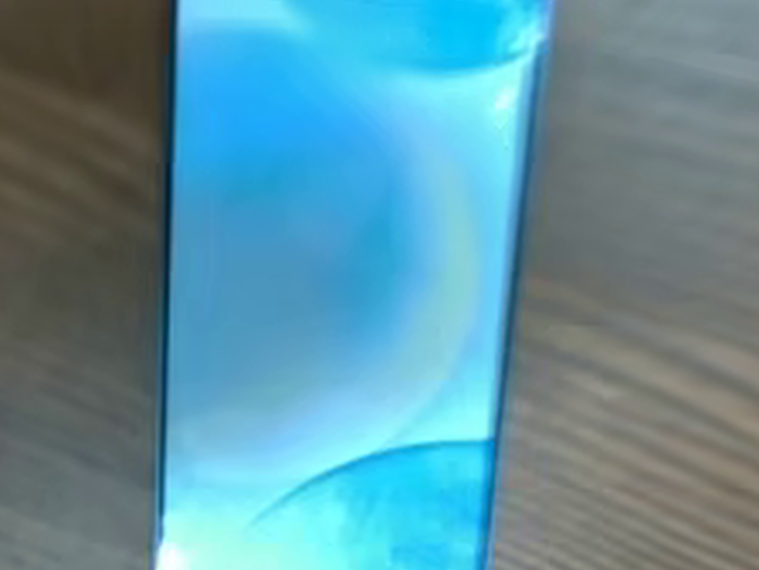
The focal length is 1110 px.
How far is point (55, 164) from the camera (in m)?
0.240
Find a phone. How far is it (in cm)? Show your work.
Position in the image: (360, 59)
Endpoints: (168, 290), (509, 316)
Apparent size = √((509 − 168)² + (316 − 290)²) = 342 px
Physical size ≈ 7.3 cm
Distance from the camera = focal length × physical size / apparent size = 1110 × 7.3 / 342 = 23.7 cm
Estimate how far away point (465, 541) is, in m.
0.248
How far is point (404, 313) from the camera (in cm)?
23.6
